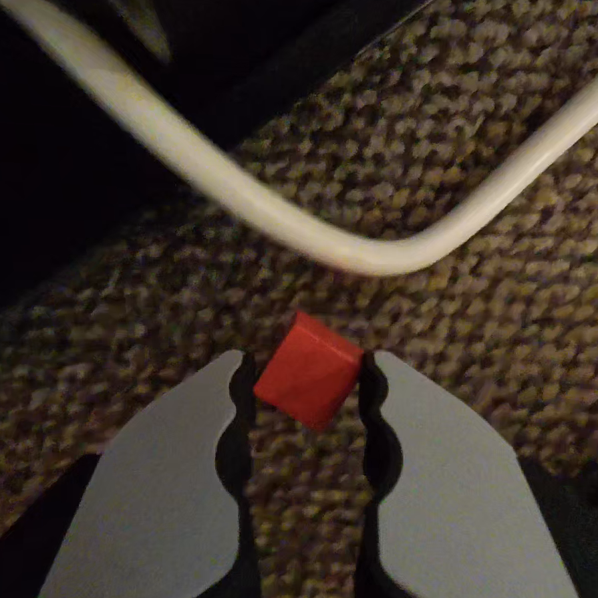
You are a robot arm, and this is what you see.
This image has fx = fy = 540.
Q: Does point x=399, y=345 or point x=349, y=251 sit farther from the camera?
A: point x=399, y=345
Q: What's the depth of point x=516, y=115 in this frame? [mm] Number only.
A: 161
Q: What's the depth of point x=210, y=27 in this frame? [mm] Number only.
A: 114
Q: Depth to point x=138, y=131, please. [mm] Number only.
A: 124
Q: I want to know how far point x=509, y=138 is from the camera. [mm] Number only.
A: 161
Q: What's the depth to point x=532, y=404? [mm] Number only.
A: 161
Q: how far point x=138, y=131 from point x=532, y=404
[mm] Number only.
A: 131
